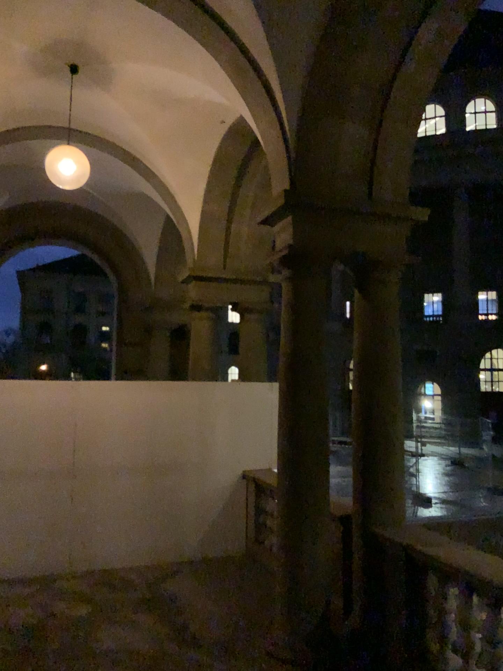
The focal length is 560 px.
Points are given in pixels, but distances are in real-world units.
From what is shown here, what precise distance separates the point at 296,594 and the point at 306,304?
2145 millimetres

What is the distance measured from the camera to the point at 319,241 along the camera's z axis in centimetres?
436

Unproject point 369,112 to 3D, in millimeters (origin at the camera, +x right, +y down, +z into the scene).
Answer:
(935, -1693, 4406)

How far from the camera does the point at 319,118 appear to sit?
4.27 metres

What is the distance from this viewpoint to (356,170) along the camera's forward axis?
14.8 ft

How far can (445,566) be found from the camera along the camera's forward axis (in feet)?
11.6

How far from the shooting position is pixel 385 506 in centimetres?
434

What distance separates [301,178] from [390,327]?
1.38 m

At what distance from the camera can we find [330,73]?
416 centimetres

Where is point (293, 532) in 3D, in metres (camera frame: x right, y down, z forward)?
(0.32, 1.50, 4.12)

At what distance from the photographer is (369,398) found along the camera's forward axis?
455cm

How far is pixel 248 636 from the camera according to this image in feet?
14.6

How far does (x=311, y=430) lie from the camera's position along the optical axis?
4195 millimetres

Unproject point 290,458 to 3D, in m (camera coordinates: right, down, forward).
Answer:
(0.30, 0.97, 4.18)
